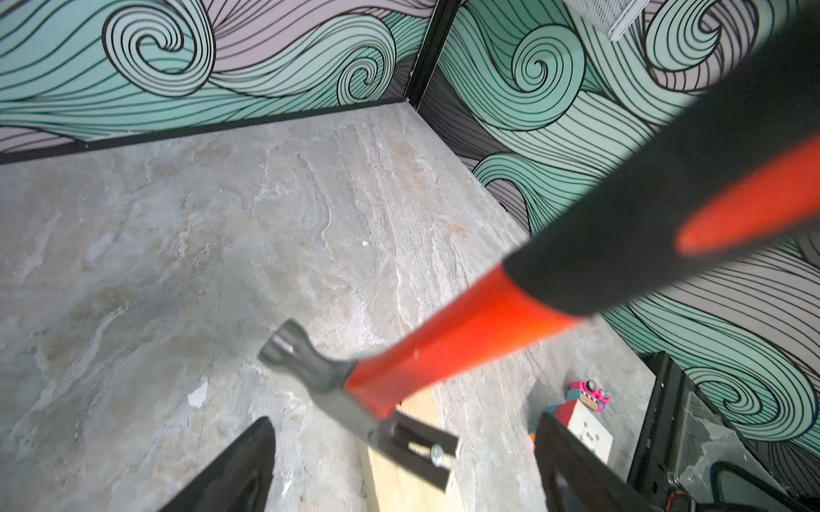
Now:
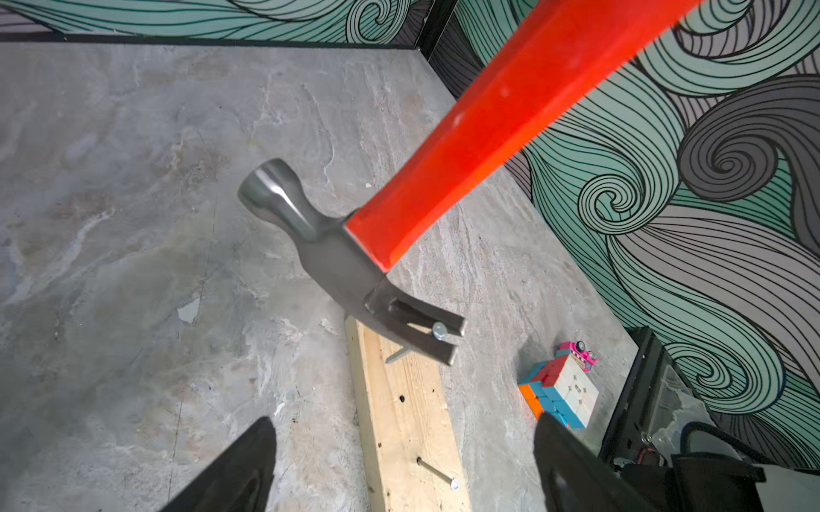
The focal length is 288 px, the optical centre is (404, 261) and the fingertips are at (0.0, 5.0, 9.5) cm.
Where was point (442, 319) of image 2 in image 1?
[439, 441]
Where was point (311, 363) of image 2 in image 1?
[317, 435]
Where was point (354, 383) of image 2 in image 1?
[360, 453]
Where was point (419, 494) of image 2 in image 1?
out of view
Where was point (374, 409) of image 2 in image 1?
[378, 487]
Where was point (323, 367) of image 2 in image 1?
[328, 437]
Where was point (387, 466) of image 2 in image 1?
out of view
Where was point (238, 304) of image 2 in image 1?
[244, 383]
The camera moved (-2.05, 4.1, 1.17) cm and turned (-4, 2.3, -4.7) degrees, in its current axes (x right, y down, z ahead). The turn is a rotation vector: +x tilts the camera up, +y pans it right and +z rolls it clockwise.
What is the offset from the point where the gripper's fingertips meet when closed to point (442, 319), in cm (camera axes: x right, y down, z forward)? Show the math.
Same point in image 1: (439, 441)
Lens distortion: small, but non-square pixels can throw off triangulation
Depth ≈ 12.8 cm
Right of the camera ≈ 1.7 cm
Down from the camera ≈ 2.4 cm
Offset = (right, down, depth) - fingertips = (1.7, 2.4, 12.8) - (0.0, 5.0, 9.5) = (1.7, -2.6, 3.3) cm
Would closing now pinch that exact spot? no
